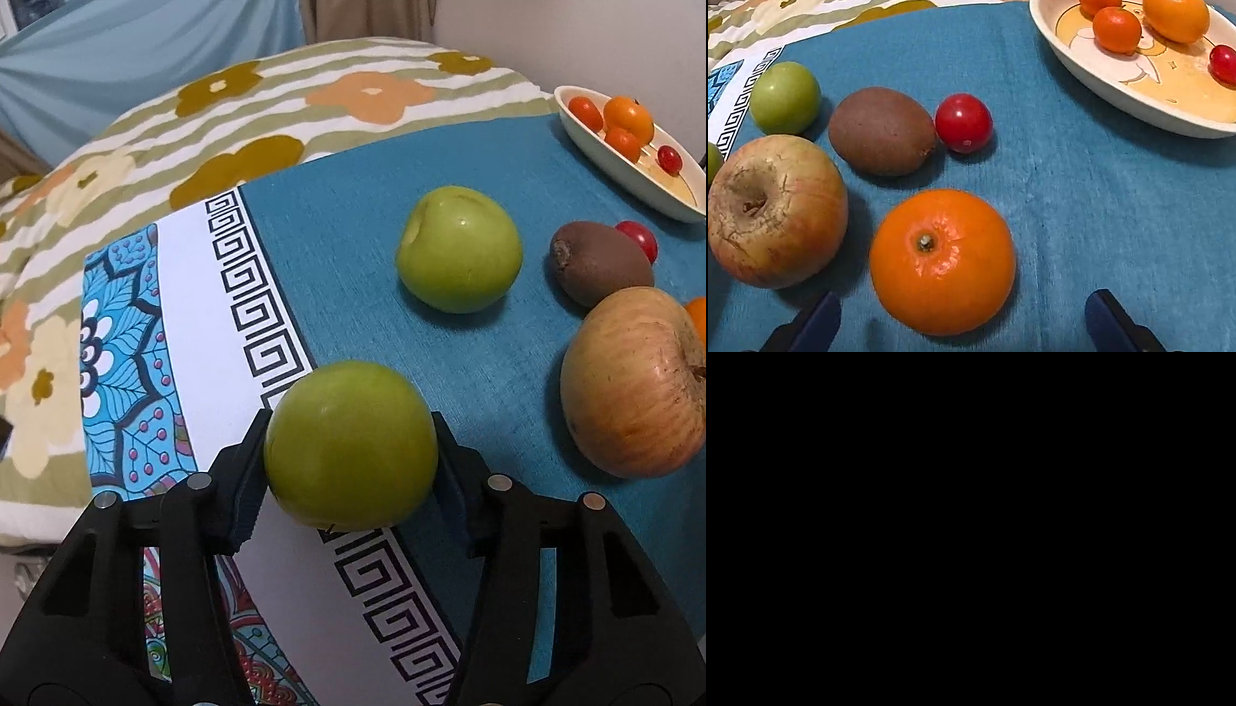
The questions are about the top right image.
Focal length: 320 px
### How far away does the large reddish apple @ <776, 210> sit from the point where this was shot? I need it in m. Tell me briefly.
0.108 metres or so.

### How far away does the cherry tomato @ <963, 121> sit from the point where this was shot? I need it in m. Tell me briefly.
0.151 metres or so.

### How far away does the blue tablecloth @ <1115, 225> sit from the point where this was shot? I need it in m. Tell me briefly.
0.142 metres or so.

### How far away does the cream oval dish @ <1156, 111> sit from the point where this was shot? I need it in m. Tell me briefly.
0.131 metres or so.

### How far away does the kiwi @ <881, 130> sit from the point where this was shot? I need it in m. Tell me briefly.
0.146 metres or so.

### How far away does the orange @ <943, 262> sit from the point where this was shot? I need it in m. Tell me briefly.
0.102 metres or so.

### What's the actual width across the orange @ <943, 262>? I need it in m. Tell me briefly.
roughly 0.053 metres

